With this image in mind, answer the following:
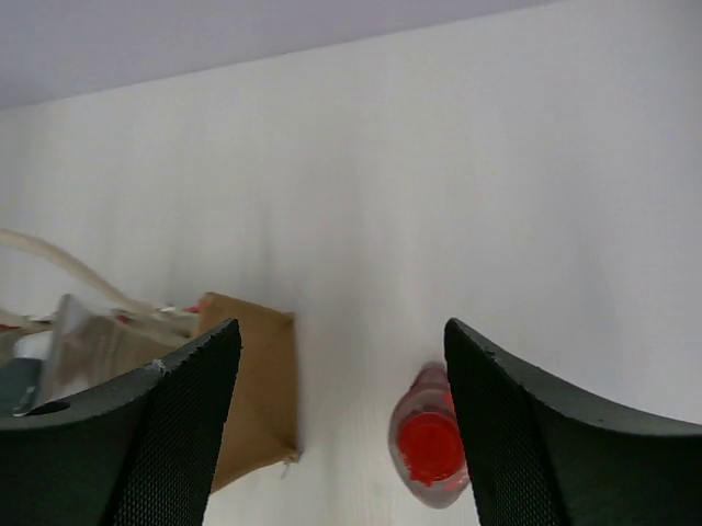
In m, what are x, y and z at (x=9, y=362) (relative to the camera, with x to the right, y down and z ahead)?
(-0.225, 0.063, 0.279)

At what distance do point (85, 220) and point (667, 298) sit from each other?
0.63 meters

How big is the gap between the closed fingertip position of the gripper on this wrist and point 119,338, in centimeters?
21.7

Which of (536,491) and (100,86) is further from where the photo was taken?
(100,86)

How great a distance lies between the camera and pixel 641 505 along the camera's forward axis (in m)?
0.06

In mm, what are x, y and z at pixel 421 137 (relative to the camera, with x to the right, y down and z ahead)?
(76, -139, 462)

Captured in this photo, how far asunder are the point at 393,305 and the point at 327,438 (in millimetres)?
138

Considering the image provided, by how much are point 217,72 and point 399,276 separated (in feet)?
1.19

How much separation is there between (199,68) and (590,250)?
0.51m

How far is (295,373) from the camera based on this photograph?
0.41m

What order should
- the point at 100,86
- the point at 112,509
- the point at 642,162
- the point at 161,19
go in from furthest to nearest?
the point at 100,86
the point at 161,19
the point at 642,162
the point at 112,509

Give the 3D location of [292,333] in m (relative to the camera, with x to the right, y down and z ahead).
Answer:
(-0.058, 0.066, 0.426)

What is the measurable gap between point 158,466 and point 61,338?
222mm

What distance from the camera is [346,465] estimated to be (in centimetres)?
38.5

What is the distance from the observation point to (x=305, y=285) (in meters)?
0.44

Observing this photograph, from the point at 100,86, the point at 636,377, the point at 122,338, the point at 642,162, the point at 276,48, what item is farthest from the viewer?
the point at 100,86

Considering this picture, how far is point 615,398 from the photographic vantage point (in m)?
0.35

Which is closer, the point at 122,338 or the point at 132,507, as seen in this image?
the point at 132,507

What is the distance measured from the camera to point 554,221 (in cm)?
40.7

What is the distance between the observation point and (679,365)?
0.35 metres

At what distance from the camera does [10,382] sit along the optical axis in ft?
0.89

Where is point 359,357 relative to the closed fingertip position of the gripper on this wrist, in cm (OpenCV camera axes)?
(1.2, 6.7, 26.0)

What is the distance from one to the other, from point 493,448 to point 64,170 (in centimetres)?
63.8

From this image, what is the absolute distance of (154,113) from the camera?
0.55 metres

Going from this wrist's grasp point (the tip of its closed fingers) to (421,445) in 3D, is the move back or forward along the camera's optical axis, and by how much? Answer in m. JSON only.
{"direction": "forward", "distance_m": 0.043}

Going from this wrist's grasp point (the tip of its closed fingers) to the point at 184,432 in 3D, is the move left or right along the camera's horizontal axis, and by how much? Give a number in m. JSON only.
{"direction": "left", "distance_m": 0.035}

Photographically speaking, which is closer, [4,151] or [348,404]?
[348,404]
